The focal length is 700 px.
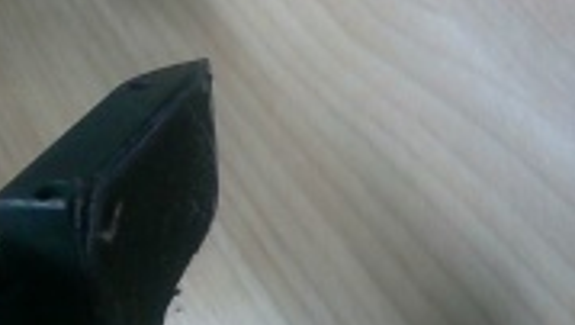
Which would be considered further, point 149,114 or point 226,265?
point 226,265

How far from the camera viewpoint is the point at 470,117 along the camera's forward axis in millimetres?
164

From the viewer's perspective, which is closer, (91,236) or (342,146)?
(91,236)

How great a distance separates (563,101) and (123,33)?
0.122 m

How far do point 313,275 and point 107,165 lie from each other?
10.0 centimetres

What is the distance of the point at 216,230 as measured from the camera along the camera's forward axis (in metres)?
0.171

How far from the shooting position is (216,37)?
194mm

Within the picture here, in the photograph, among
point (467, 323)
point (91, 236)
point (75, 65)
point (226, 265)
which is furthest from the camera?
point (75, 65)

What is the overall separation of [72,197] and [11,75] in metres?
0.159

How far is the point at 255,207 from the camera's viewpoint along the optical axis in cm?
17.1

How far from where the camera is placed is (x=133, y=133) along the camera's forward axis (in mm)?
69

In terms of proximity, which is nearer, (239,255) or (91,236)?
(91,236)

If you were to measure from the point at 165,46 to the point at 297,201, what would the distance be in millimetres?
62

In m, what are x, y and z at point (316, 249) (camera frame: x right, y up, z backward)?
(0.007, -0.019, -0.162)

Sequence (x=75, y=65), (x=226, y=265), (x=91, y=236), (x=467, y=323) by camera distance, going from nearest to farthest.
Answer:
(x=91, y=236), (x=467, y=323), (x=226, y=265), (x=75, y=65)

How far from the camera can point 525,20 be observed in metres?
0.171

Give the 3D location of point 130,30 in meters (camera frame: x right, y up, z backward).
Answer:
(-0.043, 0.038, -0.204)

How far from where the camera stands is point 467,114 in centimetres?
16.5

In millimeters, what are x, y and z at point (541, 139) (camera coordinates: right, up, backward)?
(59, 5, -157)

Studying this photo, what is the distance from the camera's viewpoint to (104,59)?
7.93 inches

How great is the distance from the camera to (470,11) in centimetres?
17.7

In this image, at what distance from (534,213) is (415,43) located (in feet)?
0.178
